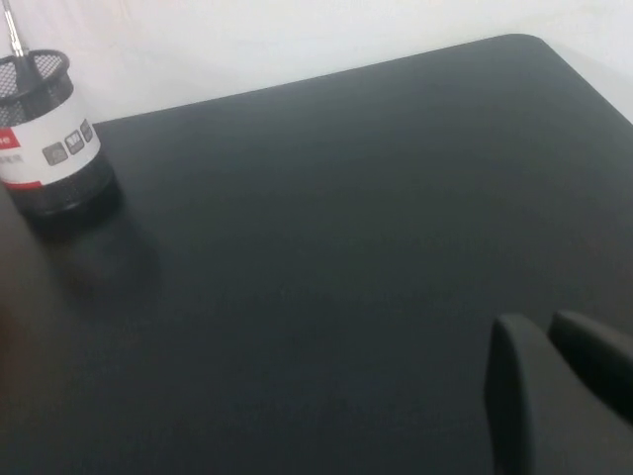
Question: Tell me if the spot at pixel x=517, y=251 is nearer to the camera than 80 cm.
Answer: yes

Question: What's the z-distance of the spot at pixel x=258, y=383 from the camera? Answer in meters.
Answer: Depth: 0.319 m.

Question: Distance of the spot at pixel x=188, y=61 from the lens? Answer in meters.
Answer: Approximately 0.594 m.

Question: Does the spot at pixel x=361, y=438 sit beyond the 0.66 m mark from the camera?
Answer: no

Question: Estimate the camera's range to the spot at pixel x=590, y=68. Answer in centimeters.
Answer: Approximately 61.3 cm.

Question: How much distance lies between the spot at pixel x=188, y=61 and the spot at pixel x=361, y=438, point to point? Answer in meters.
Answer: I get 0.437 m.

